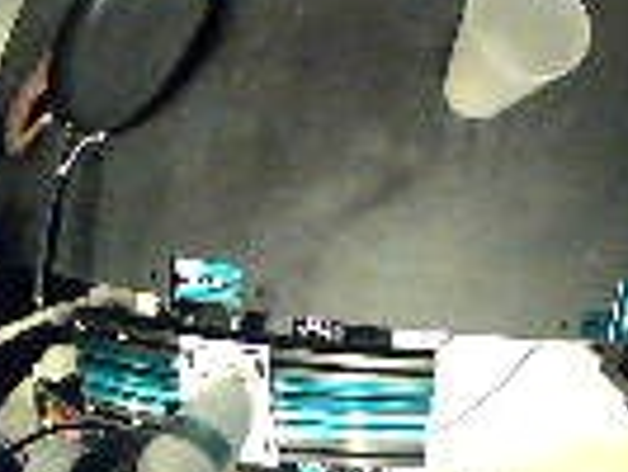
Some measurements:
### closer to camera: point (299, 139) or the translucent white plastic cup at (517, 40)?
Looks like the translucent white plastic cup at (517, 40).

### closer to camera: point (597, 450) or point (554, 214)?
Looks like point (554, 214).

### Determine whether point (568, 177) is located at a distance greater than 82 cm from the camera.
no

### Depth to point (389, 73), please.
About 38 cm.

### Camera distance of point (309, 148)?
It's roughly 41 cm from the lens.

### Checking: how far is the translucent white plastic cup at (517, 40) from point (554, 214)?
It comes to 23 cm.

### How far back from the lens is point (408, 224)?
The depth is 38 cm.

